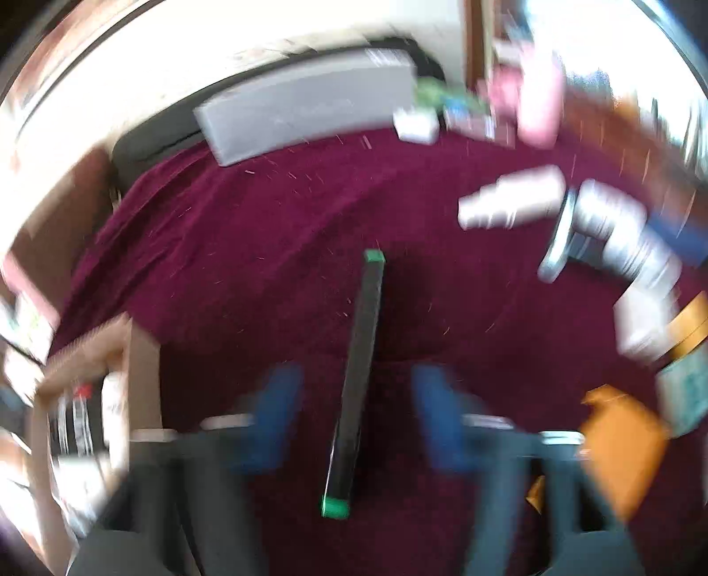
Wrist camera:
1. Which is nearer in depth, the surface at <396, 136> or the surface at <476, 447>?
surface at <476, 447>
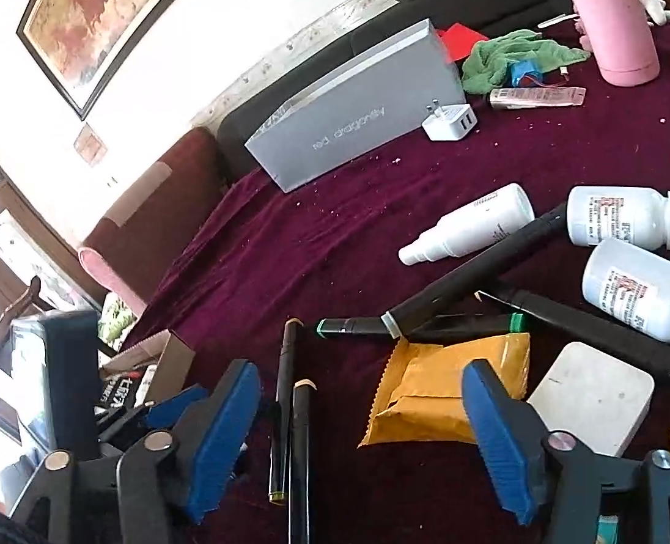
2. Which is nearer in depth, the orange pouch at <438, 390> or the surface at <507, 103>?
orange pouch at <438, 390>
